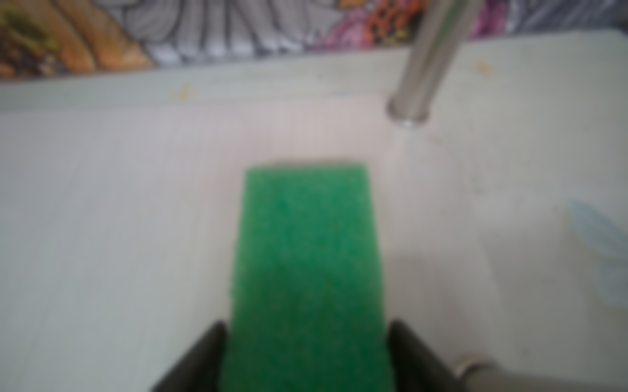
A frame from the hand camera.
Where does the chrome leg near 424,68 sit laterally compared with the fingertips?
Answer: Right: 7.0 cm.
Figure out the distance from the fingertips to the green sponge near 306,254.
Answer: 3.1 cm.
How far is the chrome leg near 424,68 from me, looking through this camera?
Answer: 12.8 cm.
